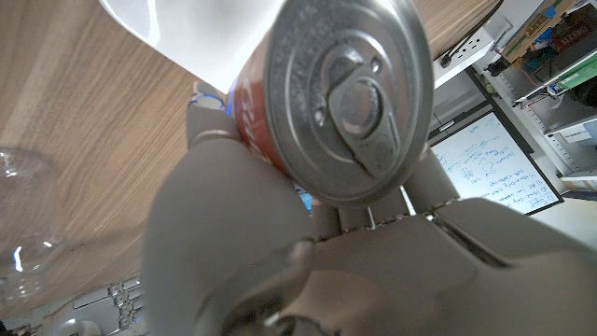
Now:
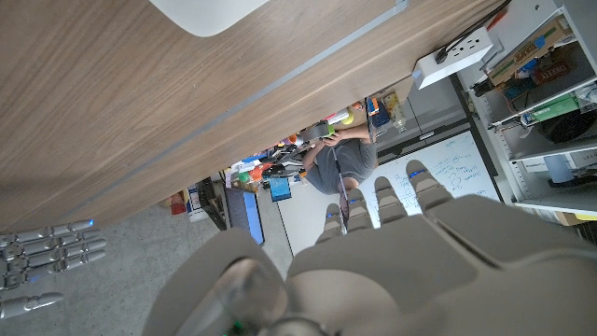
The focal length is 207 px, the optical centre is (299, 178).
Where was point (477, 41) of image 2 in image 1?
[477, 41]
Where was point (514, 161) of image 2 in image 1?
[550, 134]
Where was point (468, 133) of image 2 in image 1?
[491, 114]
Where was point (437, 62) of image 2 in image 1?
[443, 66]
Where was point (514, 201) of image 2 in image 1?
[560, 176]
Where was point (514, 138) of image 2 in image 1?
[545, 110]
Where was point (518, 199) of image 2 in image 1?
[564, 173]
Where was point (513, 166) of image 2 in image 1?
[550, 139]
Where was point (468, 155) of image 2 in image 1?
[496, 137]
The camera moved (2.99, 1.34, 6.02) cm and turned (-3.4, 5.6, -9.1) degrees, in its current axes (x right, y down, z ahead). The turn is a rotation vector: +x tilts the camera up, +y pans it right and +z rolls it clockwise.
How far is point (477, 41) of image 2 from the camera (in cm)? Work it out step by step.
Match in image 1: (477, 41)
Lens distortion: small, but non-square pixels can throw off triangulation
Estimated depth ≈ 45.7 cm
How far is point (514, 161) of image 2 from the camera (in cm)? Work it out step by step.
Match in image 1: (550, 134)
Lens distortion: small
With the camera's turn undone = (550, 134) rotated by (3.4, -5.6, 9.1) degrees = (511, 161)
Disparity in x = 511 − 514 = -3 px, too small to triangulate
Estimated depth ≈ 169.2 cm
